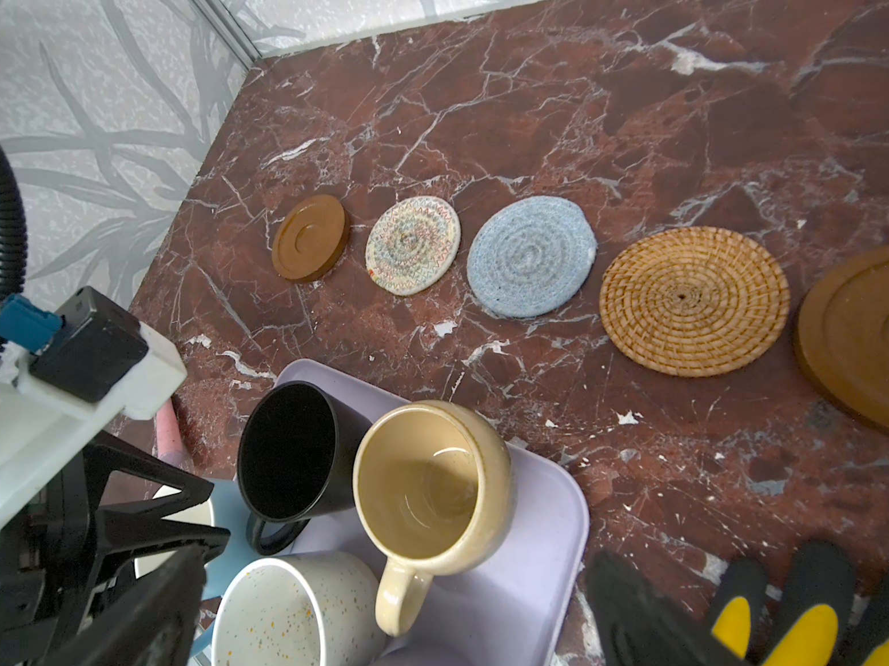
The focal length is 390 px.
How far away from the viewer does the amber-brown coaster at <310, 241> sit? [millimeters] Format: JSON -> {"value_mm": 469}
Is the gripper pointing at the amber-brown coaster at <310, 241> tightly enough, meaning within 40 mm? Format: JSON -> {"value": false}
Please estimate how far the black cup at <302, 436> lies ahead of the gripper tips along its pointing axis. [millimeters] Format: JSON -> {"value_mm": 192}
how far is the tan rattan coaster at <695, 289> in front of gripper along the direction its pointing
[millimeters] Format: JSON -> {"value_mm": 194}
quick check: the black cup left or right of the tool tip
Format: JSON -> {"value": "left"}
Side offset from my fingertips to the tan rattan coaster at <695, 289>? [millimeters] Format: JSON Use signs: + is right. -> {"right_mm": 218}
